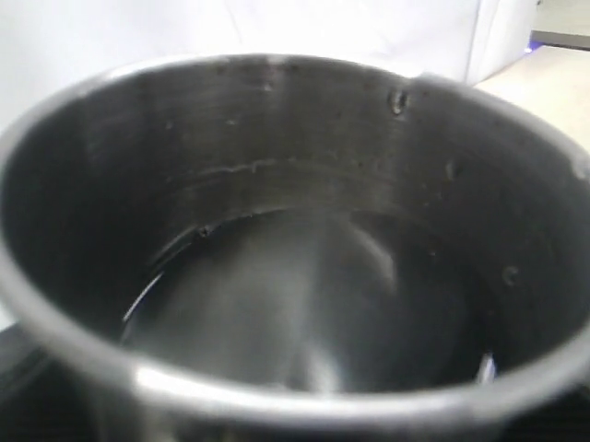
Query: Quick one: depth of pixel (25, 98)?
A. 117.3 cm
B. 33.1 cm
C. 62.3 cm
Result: B.
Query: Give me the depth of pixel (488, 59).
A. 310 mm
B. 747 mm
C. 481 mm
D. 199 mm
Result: B.
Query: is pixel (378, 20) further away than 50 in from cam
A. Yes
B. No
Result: B.
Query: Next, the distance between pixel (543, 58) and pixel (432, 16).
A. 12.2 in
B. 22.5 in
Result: A.
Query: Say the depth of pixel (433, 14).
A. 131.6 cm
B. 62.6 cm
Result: B.
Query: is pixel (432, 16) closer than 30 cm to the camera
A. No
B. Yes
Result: A.
